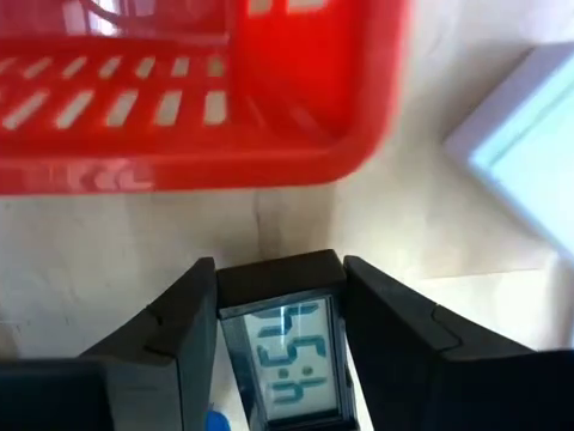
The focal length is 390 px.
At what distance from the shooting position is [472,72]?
105 millimetres

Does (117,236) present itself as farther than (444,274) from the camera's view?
No

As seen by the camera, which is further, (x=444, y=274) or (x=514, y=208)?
(x=444, y=274)

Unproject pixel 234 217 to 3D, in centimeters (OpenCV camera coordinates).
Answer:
(-1.5, 0.0, 11.2)

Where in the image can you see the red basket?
(109, 109)

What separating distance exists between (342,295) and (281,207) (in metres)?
0.03

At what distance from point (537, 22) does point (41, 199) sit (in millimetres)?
136

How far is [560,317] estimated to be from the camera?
0.490 feet

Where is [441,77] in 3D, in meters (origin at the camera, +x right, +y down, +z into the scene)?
(0.040, -0.036, 0.104)

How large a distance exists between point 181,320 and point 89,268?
0.06 meters

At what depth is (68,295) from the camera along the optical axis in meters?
0.11

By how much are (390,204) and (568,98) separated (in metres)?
0.05

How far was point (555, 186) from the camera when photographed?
0.10 m

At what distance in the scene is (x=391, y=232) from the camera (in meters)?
0.12

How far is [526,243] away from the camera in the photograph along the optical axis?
132 millimetres

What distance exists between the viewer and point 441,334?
0.222 ft

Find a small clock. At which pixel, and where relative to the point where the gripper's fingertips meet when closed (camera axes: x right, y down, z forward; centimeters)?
(286, 348), offset (0.0, 1.8, -0.6)

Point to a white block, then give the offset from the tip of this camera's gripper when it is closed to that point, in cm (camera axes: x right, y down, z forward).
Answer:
(550,157), offset (6.4, -3.2, -0.9)

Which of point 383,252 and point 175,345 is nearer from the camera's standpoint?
point 175,345

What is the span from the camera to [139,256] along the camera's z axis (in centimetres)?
11.2
